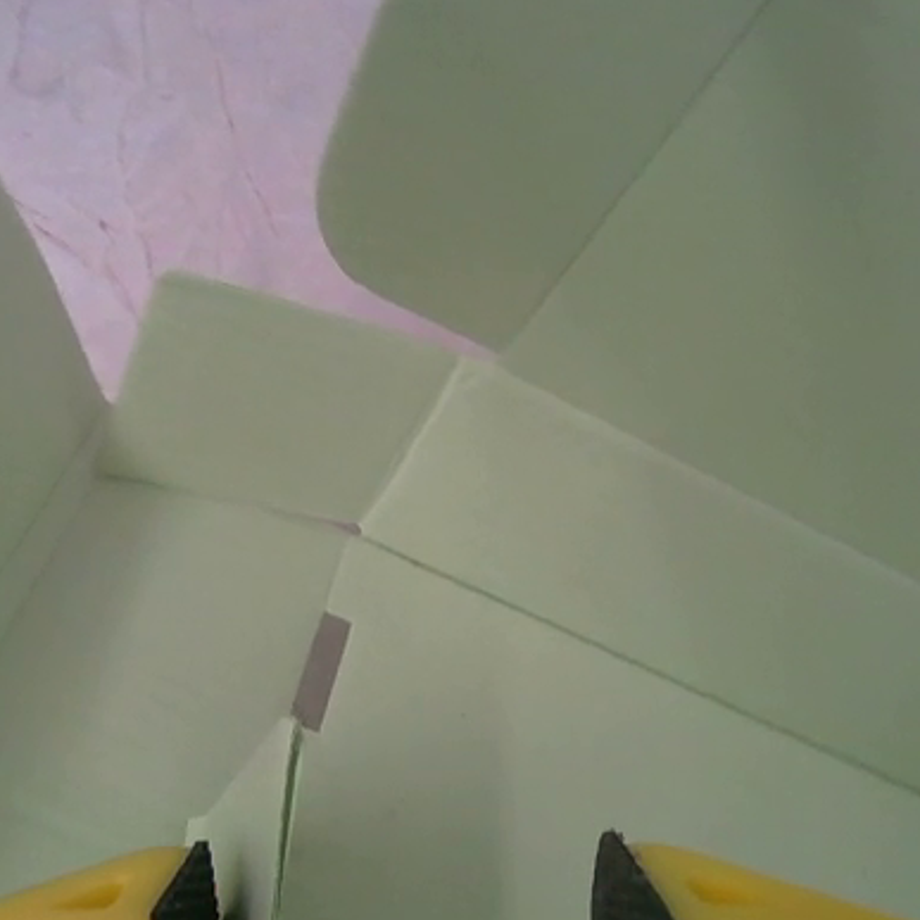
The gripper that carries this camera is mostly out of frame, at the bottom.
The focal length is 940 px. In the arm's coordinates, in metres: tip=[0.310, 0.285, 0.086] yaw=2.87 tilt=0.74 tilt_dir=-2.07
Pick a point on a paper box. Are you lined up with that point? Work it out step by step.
Paper box: pixel (664, 685)
Going straight down, the gripper lands at: (330, 856)
Offset right in the image ≈ 0.066 m
Offset up in the image ≈ 0.029 m
Image right, in the arm's axes = (cos(yaw), sin(yaw)) = (cos(2.87), sin(2.87)) = (-0.963, 0.268)
Image up, in the arm's axes = (-sin(yaw), cos(yaw)) = (-0.268, -0.963)
Move = offset right × image right + offset up × image up = 0.066 × (-0.963, 0.268) + 0.029 × (-0.268, -0.963) = (-0.071, -0.010) m
Goal = tip + move = (0.310, 0.285) + (-0.071, -0.010) = (0.239, 0.275) m
Length of the move = √((-0.071)² + (-0.010)²) = 0.072 m
Lined up (within 0.02 m)? 0.072 ≥ 0.02, so no
